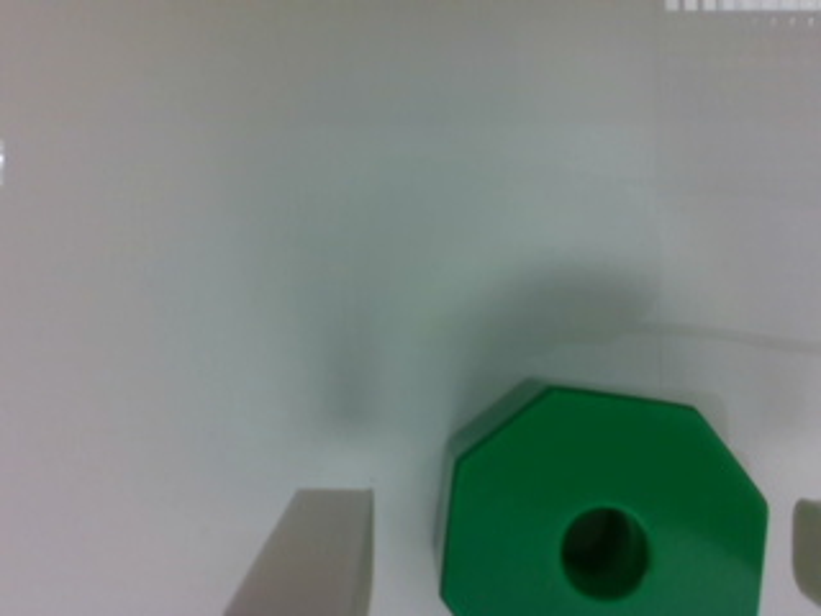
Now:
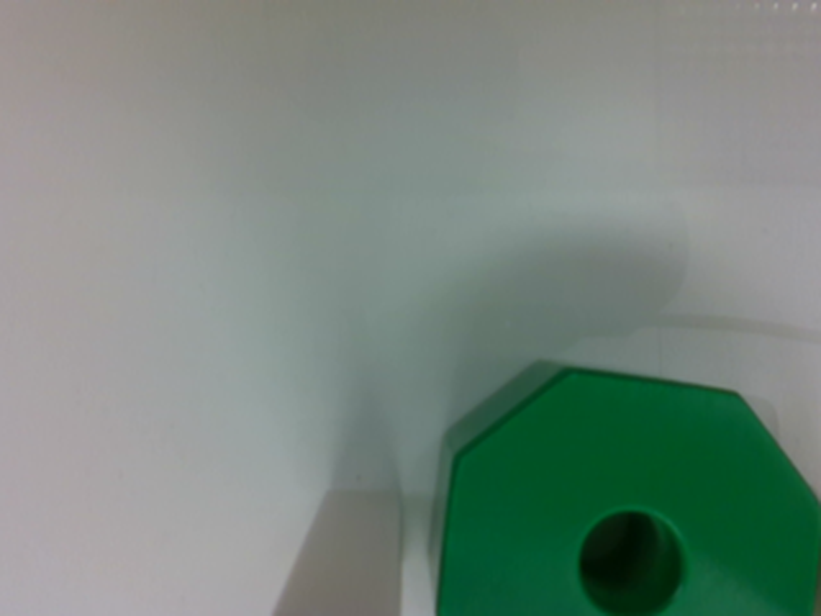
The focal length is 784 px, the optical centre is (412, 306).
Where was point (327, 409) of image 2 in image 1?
[342, 419]
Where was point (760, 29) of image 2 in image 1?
[722, 88]
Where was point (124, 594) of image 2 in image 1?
[165, 581]
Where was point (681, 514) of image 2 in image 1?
[647, 510]
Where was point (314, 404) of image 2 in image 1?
[331, 415]
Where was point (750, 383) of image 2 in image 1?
[713, 398]
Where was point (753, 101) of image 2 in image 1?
[715, 151]
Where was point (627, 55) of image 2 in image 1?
[605, 111]
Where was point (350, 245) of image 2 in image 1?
[363, 276]
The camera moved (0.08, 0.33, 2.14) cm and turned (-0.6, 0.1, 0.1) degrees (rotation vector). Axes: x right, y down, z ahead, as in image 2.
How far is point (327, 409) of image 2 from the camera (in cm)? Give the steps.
In image 1: (342, 419)
Lens distortion: small
With the camera's turn undone = (342, 419) rotated by (0.6, -0.1, -0.1) degrees = (341, 411)
Disparity in x = 341 - 327 = 14 px
Pixels from centre = 341 - 412 = -71 px
Depth = (focal length × move right - pixels from centre × move ahead) / disparity = (784 × 0.08 - (-71) × 2.14) / 14 = (62.72 - (-151.94)) / 14 = 214.66 / 14 = 15.3 cm
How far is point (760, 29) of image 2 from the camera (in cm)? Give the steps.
In image 1: (722, 88)
Lens distortion: small
With the camera's turn undone = (722, 88) rotated by (0.6, -0.1, -0.1) degrees = (721, 79)
Disparity in y = 79 - 29 = 50 px
Pixels from centre = 79 - 306 = -227 px
Depth = (focal length × move down - pixels from centre × move ahead) / disparity = (784 × 0.33 - (-227) × 2.14) / 50 = (258.72 - (-485.78)) / 50 = 744.5 / 50 = 14.9 cm
